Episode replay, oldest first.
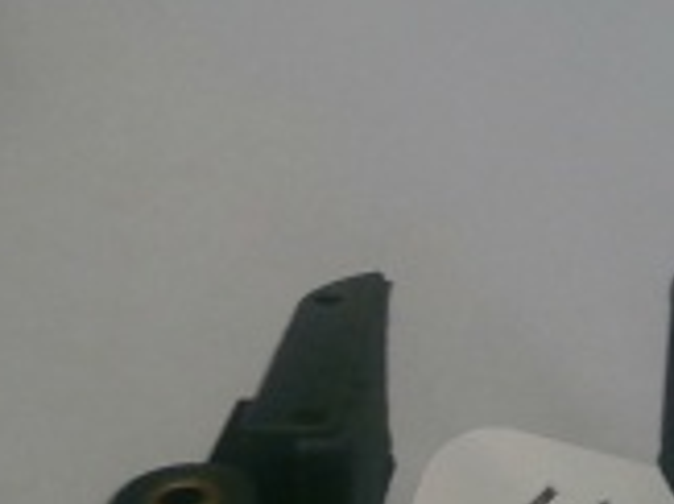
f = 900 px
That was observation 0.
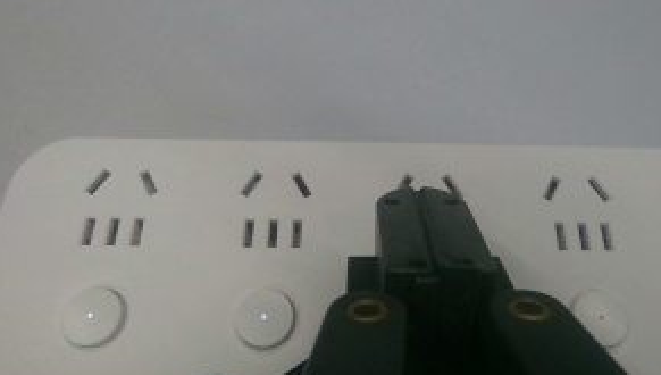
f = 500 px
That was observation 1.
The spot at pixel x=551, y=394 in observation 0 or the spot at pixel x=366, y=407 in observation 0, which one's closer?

The spot at pixel x=366, y=407 in observation 0

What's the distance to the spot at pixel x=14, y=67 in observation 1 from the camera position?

19.3 centimetres

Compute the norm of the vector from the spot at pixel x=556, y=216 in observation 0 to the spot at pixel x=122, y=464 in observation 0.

13.4 centimetres

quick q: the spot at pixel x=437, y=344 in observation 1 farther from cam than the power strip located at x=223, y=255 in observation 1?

Nope

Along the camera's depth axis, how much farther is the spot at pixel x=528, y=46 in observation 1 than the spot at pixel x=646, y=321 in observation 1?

7.5 centimetres

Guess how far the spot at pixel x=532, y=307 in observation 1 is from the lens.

7.0 centimetres

